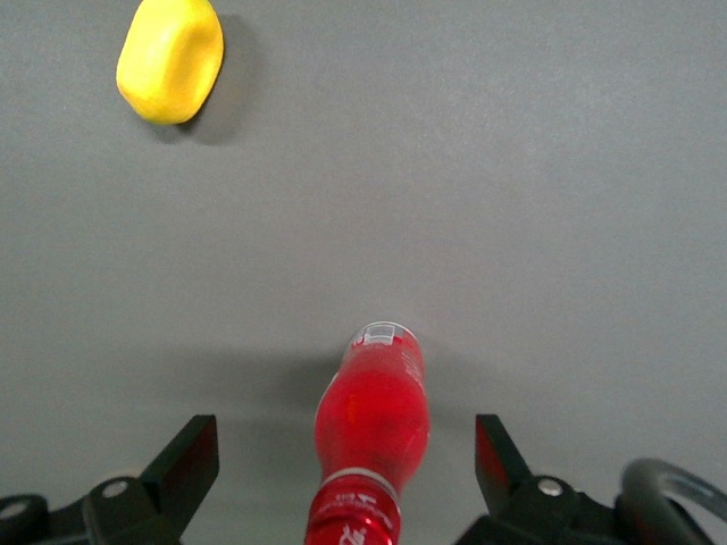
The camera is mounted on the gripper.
Operator: Judging from the image, how far is the coke bottle seen at (373,437) from point (255,261) in cm?
Robot: 17.9
Operator: Judging from the image, how far is point (382,434) from point (281,444) in cm?
Robot: 18.3
Operator: Judging from the image, how far is point (470,49) from point (648,291) in cm?
Robot: 19.6
Operator: Judging from the image, how far is point (674,214) from point (365,95) in cm?
Robot: 21.5
